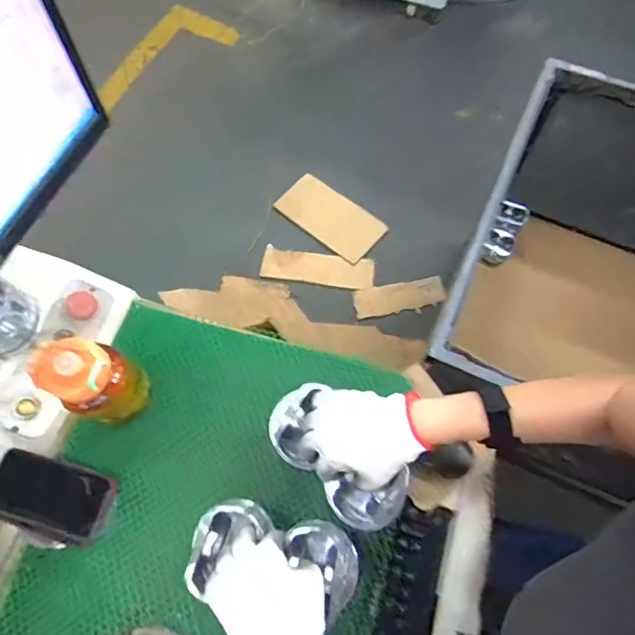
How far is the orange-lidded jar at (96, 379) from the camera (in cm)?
58.8
